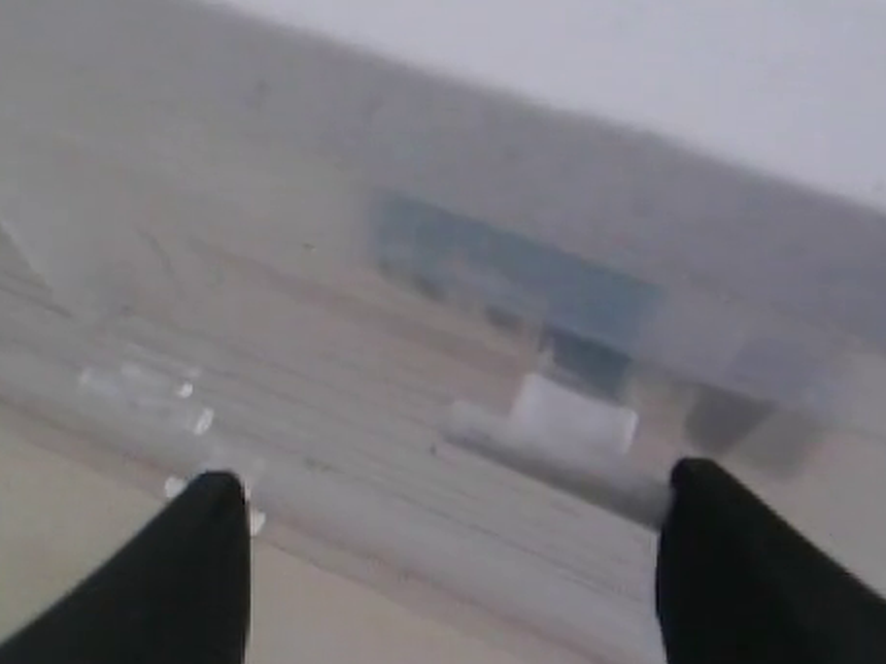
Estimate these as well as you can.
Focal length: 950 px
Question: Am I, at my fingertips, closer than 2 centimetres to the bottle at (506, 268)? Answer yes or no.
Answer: no

